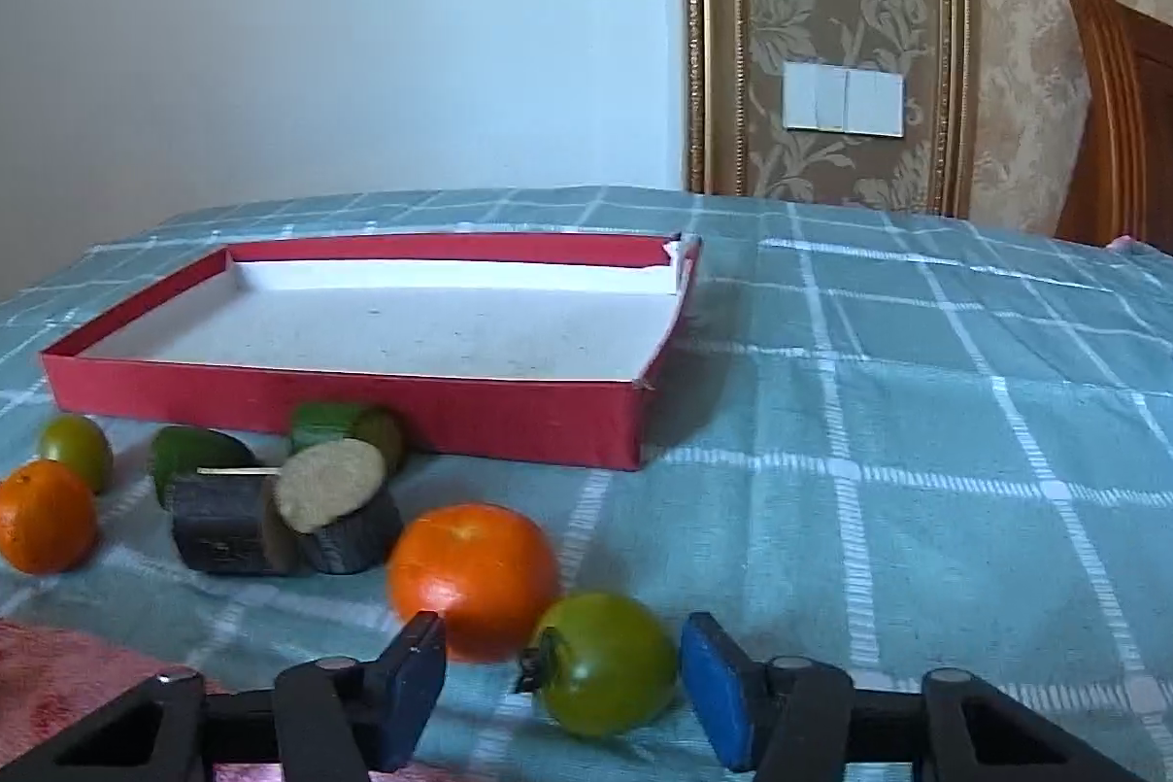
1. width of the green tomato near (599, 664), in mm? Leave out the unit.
34
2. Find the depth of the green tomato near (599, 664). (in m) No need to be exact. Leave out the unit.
0.15
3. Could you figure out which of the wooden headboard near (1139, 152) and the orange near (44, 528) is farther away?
wooden headboard
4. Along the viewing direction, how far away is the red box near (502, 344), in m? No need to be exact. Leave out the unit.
0.37
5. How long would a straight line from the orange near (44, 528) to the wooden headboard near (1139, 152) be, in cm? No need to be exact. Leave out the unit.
128
